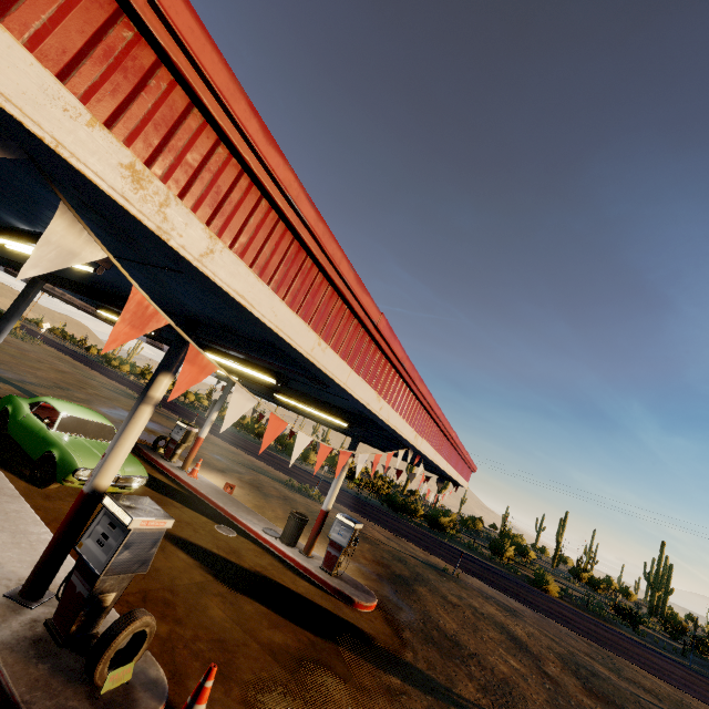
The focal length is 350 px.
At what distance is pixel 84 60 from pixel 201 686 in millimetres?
5567

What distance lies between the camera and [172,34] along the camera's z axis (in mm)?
1396

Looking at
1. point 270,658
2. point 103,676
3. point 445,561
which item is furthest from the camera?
point 445,561

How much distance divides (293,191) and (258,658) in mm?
6961

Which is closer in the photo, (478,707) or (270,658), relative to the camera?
(270,658)

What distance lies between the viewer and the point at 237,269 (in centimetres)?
201

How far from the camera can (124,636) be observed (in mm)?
3775

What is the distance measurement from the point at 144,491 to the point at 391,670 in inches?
316

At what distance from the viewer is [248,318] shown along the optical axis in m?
2.36

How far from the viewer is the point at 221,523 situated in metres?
10.7

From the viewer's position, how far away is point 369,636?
8.07 metres

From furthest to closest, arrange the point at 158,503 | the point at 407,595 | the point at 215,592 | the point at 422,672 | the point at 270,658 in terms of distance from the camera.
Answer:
1. the point at 407,595
2. the point at 158,503
3. the point at 422,672
4. the point at 215,592
5. the point at 270,658

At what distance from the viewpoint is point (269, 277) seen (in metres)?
2.25

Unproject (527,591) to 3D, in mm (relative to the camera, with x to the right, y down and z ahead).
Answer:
(10171, 13875, 20797)

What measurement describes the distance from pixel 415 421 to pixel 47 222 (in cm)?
514

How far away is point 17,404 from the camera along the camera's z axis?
31.0 feet

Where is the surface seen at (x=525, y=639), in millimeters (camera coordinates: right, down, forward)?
(5752, 9587, 11914)

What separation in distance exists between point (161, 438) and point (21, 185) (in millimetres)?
13825

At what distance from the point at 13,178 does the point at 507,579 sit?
2694 centimetres

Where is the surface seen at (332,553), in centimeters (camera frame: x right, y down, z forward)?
(-62, 573, 1022)

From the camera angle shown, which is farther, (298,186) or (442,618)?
(442,618)

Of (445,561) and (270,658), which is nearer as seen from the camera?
(270,658)

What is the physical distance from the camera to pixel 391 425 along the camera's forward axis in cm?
463
